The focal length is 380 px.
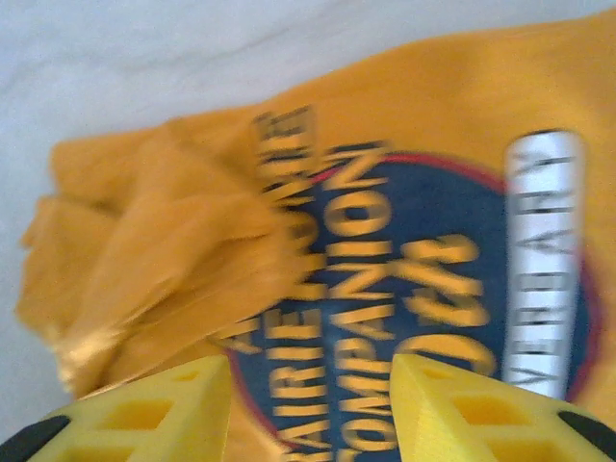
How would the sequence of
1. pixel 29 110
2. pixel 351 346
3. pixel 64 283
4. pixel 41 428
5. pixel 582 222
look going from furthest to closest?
pixel 29 110 → pixel 64 283 → pixel 351 346 → pixel 582 222 → pixel 41 428

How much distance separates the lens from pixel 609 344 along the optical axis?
14.3 centimetres

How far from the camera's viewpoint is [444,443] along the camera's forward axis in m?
0.062

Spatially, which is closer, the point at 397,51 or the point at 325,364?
the point at 397,51

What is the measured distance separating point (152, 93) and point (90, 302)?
0.378ft

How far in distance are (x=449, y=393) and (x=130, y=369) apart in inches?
5.46

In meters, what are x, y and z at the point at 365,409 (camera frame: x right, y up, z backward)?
(0.028, -0.081, -0.173)

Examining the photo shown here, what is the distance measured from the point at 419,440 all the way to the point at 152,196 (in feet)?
0.433

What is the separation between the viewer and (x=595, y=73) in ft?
0.427

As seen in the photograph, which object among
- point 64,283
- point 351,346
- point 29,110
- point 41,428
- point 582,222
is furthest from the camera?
point 29,110

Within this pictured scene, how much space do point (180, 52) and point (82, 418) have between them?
188mm

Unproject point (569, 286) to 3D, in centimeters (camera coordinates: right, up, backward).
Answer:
(9.9, -2.0, -13.9)

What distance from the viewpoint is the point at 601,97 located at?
5.13 inches

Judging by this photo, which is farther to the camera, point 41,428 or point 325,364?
point 325,364

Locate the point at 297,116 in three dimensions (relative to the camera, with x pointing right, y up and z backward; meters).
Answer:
(-0.002, 0.051, -0.166)

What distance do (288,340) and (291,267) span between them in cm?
4.1

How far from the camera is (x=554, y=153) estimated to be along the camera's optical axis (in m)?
0.135

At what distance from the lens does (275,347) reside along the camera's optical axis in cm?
17.8

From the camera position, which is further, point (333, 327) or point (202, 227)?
point (333, 327)

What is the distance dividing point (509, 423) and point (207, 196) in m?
0.121

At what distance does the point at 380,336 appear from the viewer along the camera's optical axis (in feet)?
0.532

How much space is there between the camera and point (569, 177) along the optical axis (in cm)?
13.4

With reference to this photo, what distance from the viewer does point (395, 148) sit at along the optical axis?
15.1 centimetres
